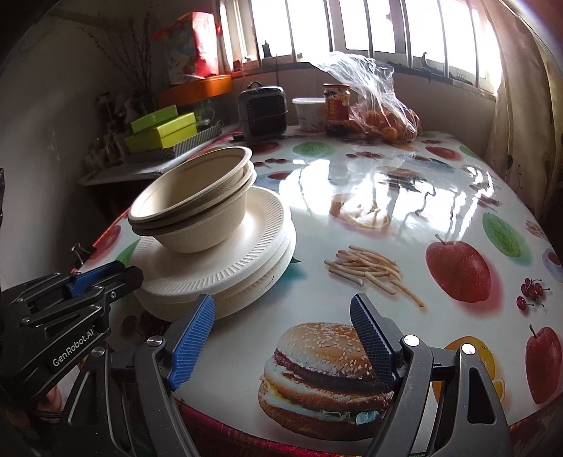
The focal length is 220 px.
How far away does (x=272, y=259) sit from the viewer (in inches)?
6.52

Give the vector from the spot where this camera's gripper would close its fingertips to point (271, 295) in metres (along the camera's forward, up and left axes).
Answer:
(0.040, -0.009, 0.008)

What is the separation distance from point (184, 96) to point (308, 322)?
0.815 meters

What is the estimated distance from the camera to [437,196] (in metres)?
0.250

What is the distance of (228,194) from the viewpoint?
0.499 ft

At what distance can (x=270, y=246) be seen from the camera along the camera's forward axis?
167mm

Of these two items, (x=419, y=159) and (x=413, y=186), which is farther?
(x=419, y=159)

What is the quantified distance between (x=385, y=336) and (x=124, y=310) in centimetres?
22.1

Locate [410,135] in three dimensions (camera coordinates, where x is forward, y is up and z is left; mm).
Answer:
(421, 255, -318)

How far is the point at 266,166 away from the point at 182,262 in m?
0.244

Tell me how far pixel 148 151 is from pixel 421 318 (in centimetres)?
75.9

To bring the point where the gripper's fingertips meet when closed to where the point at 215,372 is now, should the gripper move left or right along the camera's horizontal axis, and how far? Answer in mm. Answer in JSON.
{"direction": "left", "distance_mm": 46}

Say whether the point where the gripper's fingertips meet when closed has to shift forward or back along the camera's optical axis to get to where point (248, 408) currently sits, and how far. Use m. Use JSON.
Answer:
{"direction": "back", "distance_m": 0.025}

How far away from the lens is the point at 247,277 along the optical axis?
5.87 inches

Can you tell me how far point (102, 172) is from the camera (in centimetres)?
68.5

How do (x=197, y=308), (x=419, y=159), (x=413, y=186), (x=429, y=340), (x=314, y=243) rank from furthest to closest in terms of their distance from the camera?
(x=419, y=159), (x=413, y=186), (x=314, y=243), (x=429, y=340), (x=197, y=308)

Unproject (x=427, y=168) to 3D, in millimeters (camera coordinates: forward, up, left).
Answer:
(322, 132, -272)

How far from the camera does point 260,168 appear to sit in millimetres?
362

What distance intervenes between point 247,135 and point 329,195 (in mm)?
322

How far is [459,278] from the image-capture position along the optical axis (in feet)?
0.494

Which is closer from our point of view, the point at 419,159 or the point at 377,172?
the point at 377,172

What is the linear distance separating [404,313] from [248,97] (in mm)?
497

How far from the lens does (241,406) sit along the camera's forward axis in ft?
0.345

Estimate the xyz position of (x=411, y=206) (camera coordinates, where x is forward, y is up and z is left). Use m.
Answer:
(0.238, 0.041, -0.165)

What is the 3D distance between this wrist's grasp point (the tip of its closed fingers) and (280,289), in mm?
44

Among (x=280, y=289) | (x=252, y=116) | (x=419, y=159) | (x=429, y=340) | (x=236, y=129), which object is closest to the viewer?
(x=429, y=340)

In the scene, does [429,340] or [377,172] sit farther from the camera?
[377,172]
